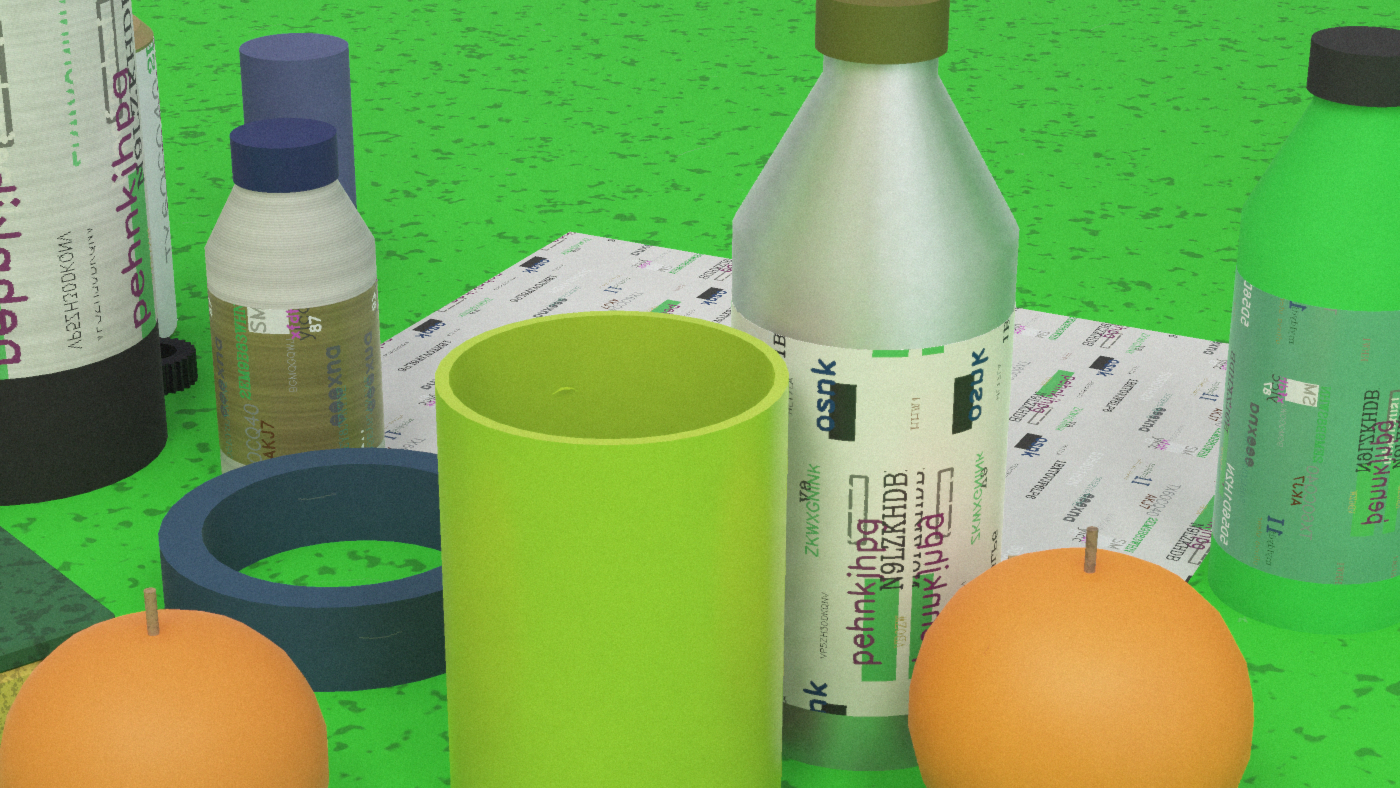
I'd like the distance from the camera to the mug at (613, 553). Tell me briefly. 514 millimetres from the camera.
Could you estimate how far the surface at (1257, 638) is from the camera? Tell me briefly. About 660 millimetres.
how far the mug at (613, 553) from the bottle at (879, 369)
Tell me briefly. Close to 82 millimetres.
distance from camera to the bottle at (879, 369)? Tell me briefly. About 557 millimetres.
